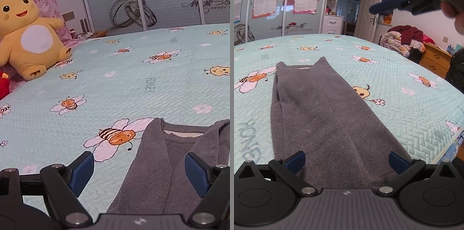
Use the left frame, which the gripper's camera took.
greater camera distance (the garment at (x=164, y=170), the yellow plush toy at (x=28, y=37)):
The yellow plush toy.
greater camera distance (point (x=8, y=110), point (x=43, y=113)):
Point (x=8, y=110).
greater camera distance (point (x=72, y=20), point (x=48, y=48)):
Point (x=72, y=20).
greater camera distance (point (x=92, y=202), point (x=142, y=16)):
Point (x=142, y=16).
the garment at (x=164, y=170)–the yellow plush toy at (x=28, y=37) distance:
121.5 cm.
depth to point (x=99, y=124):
63.7 cm.
